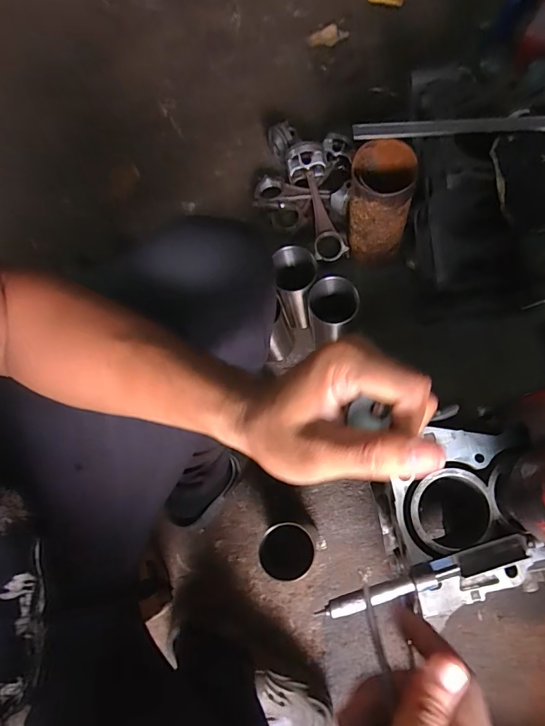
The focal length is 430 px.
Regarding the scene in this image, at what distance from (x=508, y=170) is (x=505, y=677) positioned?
0.720 meters

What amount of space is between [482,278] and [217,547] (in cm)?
61.0

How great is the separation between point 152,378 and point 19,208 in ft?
3.685

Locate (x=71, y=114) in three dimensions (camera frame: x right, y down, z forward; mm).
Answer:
(-451, -561, 1163)

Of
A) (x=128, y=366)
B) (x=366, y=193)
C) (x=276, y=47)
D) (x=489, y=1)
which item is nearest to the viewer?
(x=128, y=366)

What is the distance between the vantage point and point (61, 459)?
0.399 meters

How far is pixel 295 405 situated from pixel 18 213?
1.229 meters

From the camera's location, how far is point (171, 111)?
990 mm

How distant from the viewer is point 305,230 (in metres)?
0.837

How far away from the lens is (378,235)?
70.9 centimetres

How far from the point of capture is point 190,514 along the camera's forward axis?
0.681m

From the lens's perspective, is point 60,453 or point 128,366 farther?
point 60,453

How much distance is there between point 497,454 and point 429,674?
0.968ft

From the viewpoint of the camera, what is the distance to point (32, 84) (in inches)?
46.51

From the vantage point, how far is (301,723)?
1.829ft

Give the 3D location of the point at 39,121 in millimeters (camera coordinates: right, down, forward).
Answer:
(-520, -538, 1157)

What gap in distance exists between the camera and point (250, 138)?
3.166 ft

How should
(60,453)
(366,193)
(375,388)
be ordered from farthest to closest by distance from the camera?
(366,193)
(60,453)
(375,388)

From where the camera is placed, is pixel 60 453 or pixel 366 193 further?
pixel 366 193

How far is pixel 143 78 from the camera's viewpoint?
116.5 cm

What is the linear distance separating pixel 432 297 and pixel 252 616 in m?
0.589

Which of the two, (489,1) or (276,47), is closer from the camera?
(489,1)

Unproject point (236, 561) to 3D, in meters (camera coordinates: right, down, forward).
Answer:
(-0.055, 0.331, 0.687)
